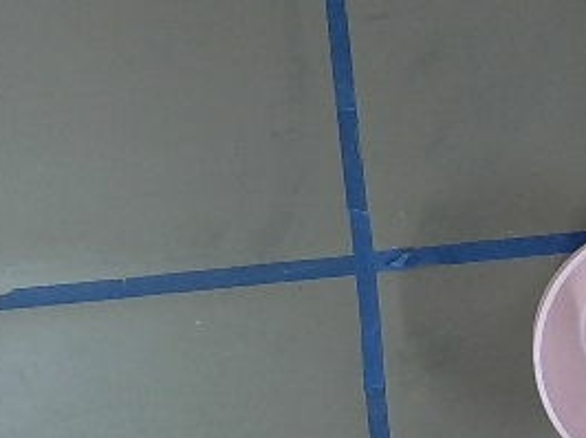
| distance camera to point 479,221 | 50cm |
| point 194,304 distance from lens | 50cm |
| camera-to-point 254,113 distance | 49cm |
